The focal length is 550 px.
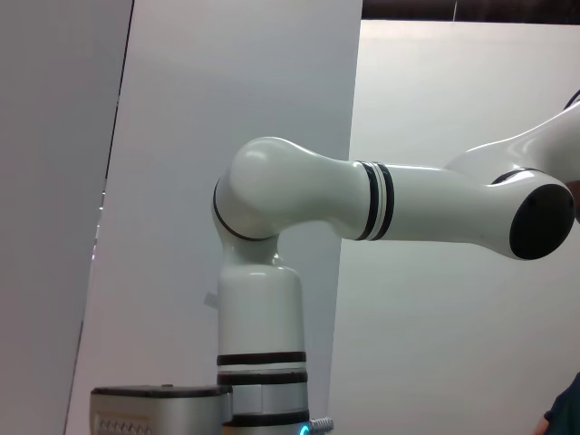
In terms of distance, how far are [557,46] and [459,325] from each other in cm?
158.5

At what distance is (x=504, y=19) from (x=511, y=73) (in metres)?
0.98

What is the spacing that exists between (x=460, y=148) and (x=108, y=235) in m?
2.23

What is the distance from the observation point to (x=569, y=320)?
2583 mm

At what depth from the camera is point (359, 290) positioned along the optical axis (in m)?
2.56

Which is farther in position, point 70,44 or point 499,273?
point 499,273

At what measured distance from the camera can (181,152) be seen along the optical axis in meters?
0.92

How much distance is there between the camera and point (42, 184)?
2.428ft

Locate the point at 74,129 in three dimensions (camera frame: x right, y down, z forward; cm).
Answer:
(-30.4, -13.2, 80.9)

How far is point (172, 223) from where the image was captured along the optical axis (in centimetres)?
90.4

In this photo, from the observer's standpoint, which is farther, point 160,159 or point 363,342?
point 363,342

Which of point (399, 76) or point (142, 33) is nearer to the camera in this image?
point (142, 33)

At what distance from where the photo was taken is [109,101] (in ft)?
2.95

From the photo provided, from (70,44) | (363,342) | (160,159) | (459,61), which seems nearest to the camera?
(70,44)

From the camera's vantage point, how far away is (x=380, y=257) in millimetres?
2592

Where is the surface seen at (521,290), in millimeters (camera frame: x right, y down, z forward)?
(1102, 327, 2587)

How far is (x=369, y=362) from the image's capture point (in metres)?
2.49

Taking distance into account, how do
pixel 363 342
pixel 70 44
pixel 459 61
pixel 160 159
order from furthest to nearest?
1. pixel 459 61
2. pixel 363 342
3. pixel 160 159
4. pixel 70 44

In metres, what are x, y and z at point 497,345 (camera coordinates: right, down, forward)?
(0.973, 0.573, 2.536)

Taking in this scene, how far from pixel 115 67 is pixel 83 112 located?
4.89 inches

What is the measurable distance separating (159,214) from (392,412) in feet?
6.24

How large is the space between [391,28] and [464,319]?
1553 mm

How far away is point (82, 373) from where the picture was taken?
86.5 centimetres
